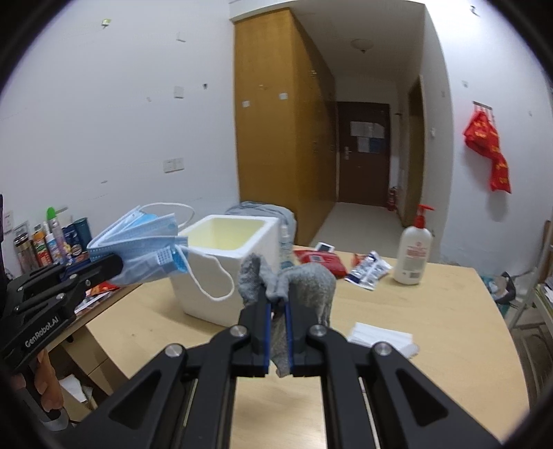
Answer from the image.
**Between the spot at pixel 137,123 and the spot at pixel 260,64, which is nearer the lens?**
spot at pixel 137,123

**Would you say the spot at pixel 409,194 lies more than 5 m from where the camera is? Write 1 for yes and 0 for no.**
0

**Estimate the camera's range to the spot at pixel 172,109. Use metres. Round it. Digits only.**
1.1

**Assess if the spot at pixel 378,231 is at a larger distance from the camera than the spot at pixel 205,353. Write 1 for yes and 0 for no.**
1

